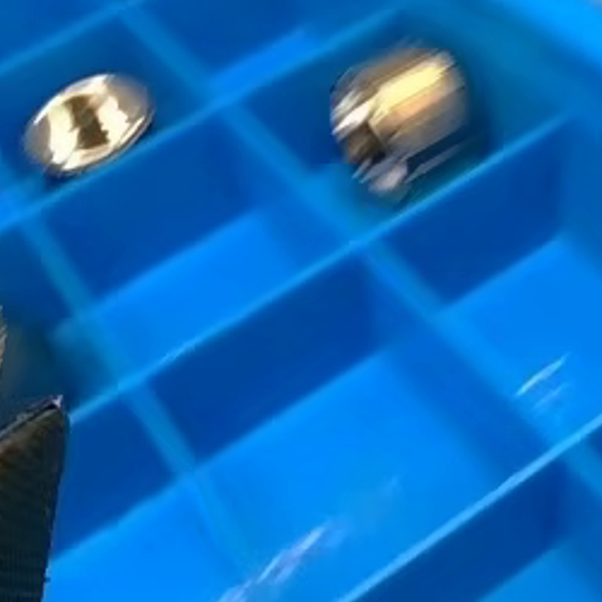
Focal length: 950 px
1. Give your best guess for how wide the small shiny silver metal roller near (403, 104) is.
About 32 millimeters
